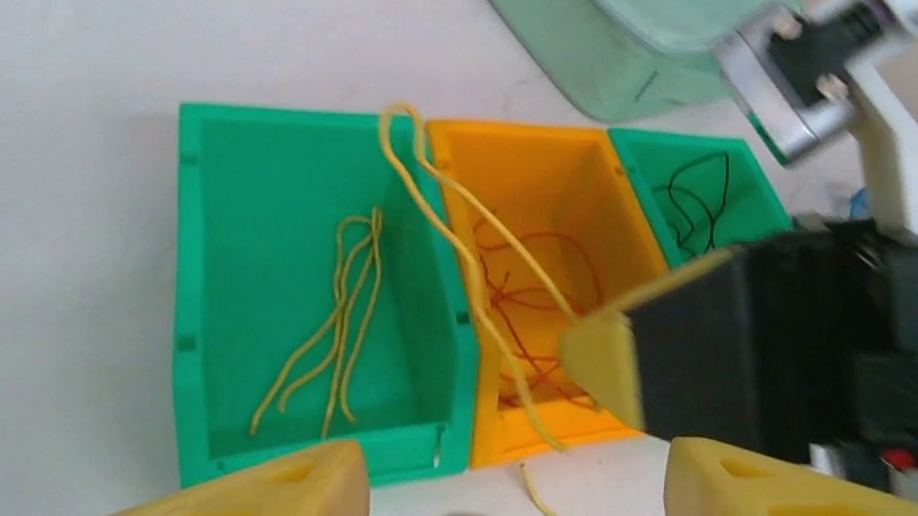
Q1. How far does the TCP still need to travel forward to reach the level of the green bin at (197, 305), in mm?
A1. 136mm.

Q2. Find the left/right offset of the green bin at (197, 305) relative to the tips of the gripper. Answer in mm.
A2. 123mm to the left.

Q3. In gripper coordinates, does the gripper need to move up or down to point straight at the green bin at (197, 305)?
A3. Down.

